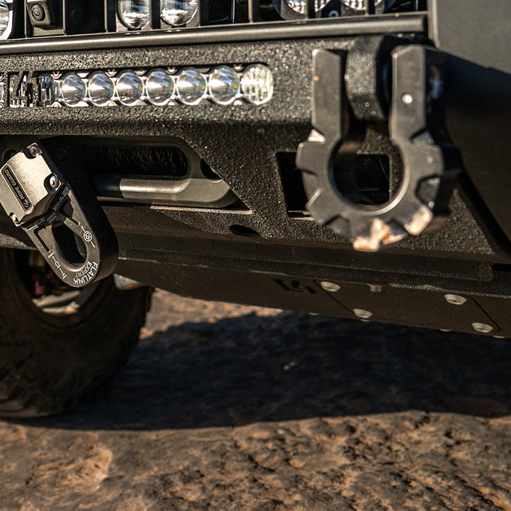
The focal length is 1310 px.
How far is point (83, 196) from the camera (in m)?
1.571
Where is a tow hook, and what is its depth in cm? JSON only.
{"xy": [405, 135], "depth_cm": 122.3}
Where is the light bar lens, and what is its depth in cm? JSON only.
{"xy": [77, 89], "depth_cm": 147.8}
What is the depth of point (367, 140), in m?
1.313
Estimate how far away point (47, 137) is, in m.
1.557
